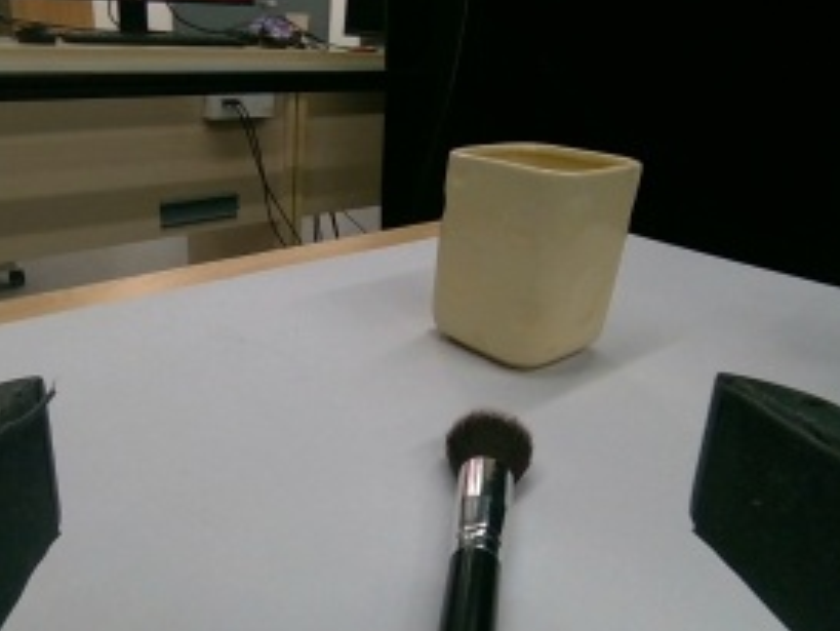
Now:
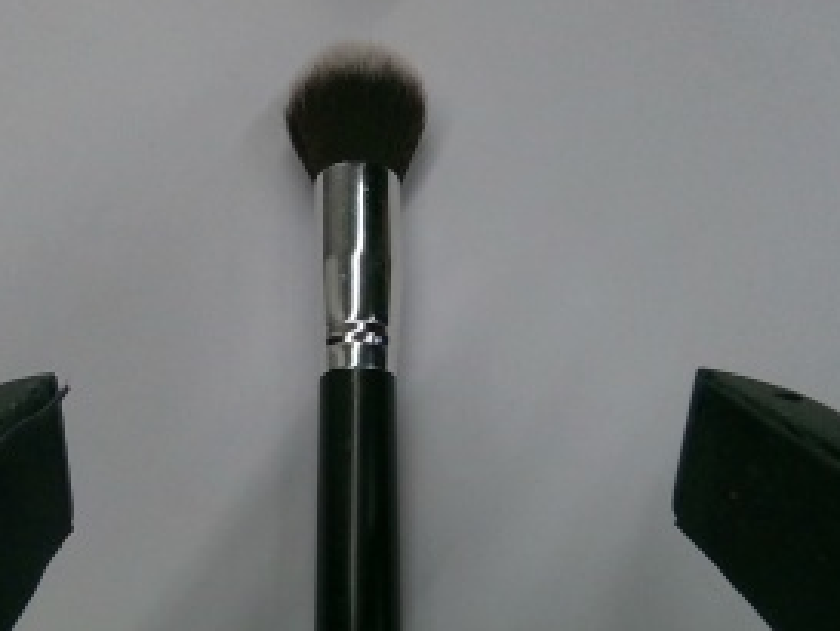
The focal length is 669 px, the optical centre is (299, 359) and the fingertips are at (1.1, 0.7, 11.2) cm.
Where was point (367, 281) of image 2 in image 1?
[489, 509]
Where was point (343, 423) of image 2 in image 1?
[461, 573]
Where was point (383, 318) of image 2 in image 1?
[497, 529]
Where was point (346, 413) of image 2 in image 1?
[463, 567]
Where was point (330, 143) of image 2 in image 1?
[472, 447]
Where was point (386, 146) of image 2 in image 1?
[508, 454]
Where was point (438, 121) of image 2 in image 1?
[542, 466]
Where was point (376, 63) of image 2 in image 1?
[506, 417]
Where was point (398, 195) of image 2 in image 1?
[512, 488]
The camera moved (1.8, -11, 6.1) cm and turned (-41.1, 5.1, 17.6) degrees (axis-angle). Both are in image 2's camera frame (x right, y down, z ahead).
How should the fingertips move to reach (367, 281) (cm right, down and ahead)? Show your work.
In image 1: (489, 509)
Lens distortion: small
Corrected for the turn = (489, 509) rotated by (41.1, -5.1, -17.6) degrees = (404, -61)
Parallax in y = -61 − 281 = -342 px
Pixels from centre = -61 − 359 = -420 px
Depth = (focal length × move down − pixels from centre × move ahead) ÷ parallax = (669 × (-11) − (-420) × 6.1) ÷ (-342) = (-7359 − (-2562)) ÷ (-342) = -4797 ÷ (-342) = 14.0 cm
Right of the camera = (x − centre x) × depth ÷ focal length = (367 − 299) × 14.0 ÷ 669 = 1.4 cm
Down from the camera = (y − centre y) × depth ÷ focal length = (281 − 359) × 14.0 ÷ 669 = -1.6 cm
From the fingertips = (right, down, depth) − fingertips = (1.4, -1.6, 14.0) − (1.1, 0.7, 11.2) = (0.3, -2.3, 2.8) cm
Between the fingers? no
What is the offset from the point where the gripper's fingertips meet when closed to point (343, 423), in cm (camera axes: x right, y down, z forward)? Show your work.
In image 1: (461, 573)
Lens distortion: small
Corrected for the turn = (461, 573) rotated by (41.1, -5.1, -17.6) degrees = (386, 24)
Parallax in y = 24 − 423 = -399 px
Pixels from centre = 24 − 359 = -335 px
Depth = (focal length × move down − pixels from centre × move ahead) ÷ parallax = (669 × (-11) − (-335) × 6.1) ÷ (-399) = (-7359 − (-2043.5)) ÷ (-399) = -5315.5 ÷ (-399) = 13.3 cm
Right of the camera = (x − centre x) × depth ÷ focal length = (343 − 299) × 13.3 ÷ 669 = 0.9 cm
Down from the camera = (y − centre y) × depth ÷ focal length = (423 − 359) × 13.3 ÷ 669 = 1.3 cm
From the fingertips = (right, down, depth) − fingertips = (0.9, 1.3, 13.3) − (1.1, 0.7, 11.2) = (-0.2, 0.6, 2.1) cm
Between the fingers? no
